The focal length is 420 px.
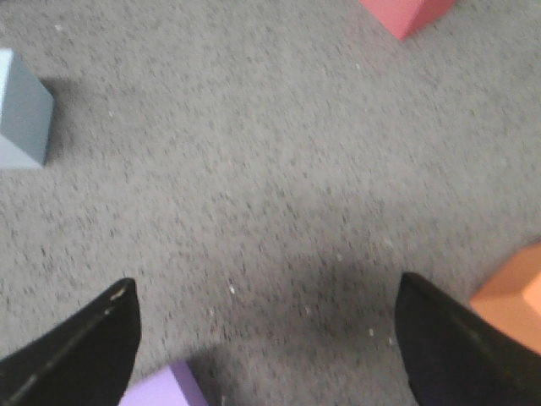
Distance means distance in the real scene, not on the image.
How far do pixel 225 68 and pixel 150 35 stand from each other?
0.226 ft

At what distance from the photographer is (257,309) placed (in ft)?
0.94

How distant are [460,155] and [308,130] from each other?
0.399 ft

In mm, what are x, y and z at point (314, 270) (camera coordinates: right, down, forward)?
(33, 55, 296)

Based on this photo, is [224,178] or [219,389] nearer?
[219,389]

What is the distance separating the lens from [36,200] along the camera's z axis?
11.85 inches

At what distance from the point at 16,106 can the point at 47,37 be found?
100 mm

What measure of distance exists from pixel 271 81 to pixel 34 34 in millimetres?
199

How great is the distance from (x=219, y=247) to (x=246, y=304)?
0.144 ft

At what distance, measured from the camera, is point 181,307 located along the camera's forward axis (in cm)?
28.3

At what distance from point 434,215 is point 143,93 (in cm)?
24.5

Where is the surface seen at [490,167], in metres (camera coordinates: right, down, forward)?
(0.175, -0.020, 0.329)

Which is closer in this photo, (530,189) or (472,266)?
(472,266)

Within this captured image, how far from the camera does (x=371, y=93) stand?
345 millimetres

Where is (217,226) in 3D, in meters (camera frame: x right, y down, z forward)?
(-0.036, 0.024, 0.302)

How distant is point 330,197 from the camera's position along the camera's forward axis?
31.4cm

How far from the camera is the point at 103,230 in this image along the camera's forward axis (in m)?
0.30

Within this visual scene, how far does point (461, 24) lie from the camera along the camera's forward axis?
1.221 feet

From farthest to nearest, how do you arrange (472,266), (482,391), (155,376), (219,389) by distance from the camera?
(472,266) → (219,389) → (155,376) → (482,391)

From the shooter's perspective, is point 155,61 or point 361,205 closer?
point 361,205

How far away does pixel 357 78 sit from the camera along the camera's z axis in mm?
349

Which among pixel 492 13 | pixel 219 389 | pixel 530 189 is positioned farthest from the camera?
pixel 492 13

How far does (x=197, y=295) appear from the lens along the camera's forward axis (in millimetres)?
286
